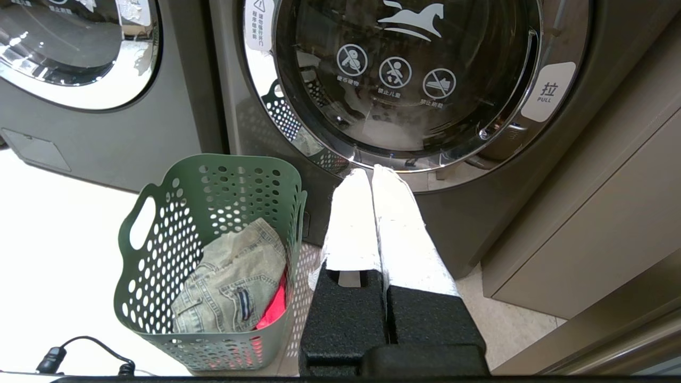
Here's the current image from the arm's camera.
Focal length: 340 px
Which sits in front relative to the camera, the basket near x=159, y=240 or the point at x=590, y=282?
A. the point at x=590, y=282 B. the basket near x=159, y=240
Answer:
B.
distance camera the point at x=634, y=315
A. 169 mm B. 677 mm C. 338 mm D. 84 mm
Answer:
C.
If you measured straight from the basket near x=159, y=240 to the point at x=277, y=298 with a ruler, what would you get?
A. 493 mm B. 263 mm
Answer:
B.
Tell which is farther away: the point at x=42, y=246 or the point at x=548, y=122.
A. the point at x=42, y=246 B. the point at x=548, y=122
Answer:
A.
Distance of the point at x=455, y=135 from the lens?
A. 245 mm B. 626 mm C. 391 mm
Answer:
B.
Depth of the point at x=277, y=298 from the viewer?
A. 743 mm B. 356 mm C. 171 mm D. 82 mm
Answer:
A.
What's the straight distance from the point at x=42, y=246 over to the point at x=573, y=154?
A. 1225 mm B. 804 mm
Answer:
A.
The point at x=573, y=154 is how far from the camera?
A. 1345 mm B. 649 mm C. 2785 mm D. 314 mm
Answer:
B.
